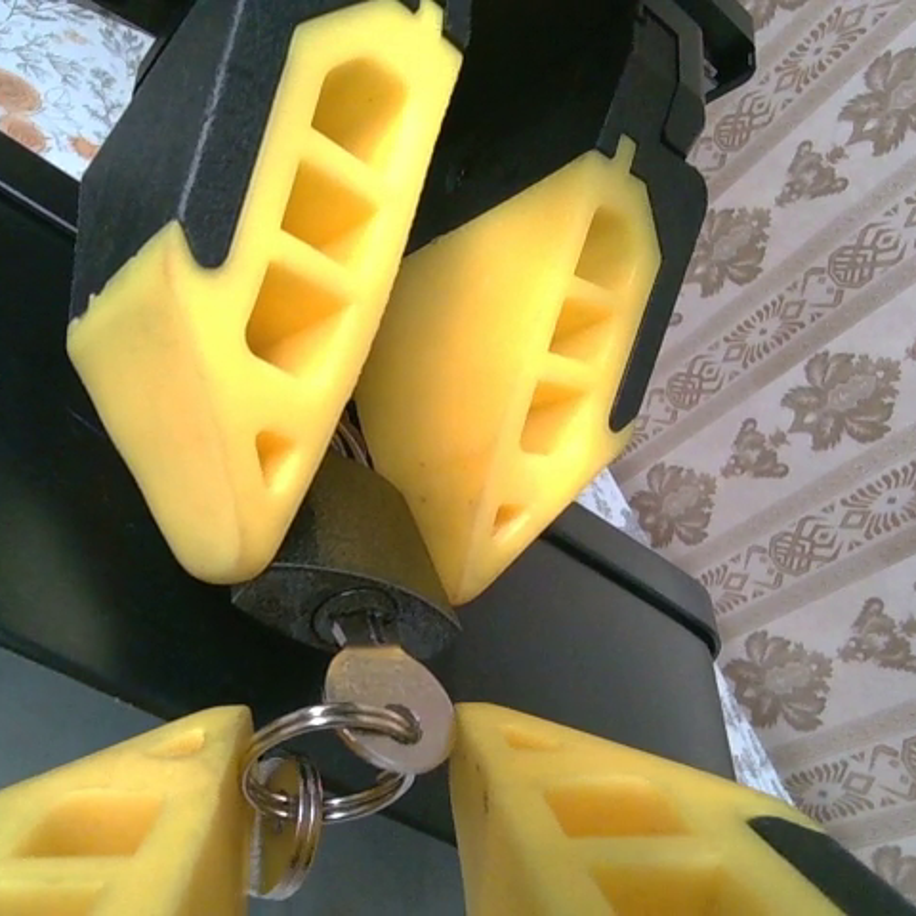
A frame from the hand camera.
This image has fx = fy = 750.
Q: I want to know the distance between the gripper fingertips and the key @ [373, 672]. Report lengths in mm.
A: 14 millimetres
